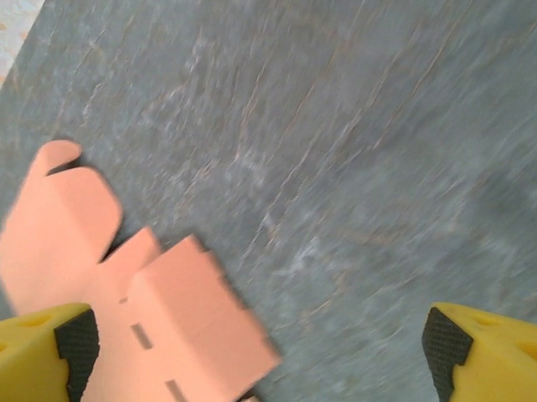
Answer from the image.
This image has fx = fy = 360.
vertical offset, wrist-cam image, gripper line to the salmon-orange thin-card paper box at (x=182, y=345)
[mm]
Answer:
107 millimetres down
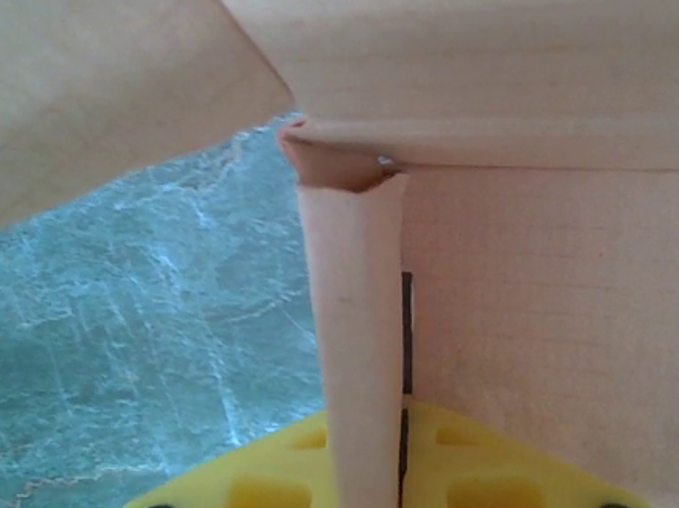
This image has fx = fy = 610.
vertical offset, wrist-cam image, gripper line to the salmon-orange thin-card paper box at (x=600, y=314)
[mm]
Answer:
21 millimetres up
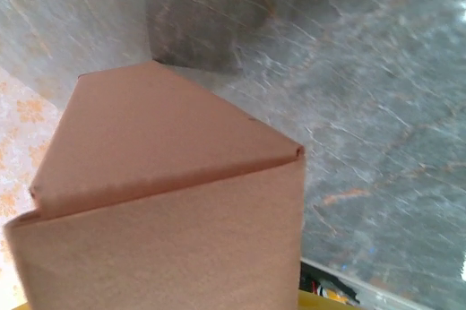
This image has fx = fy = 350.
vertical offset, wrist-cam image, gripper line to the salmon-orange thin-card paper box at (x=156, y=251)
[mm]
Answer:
37 millimetres up
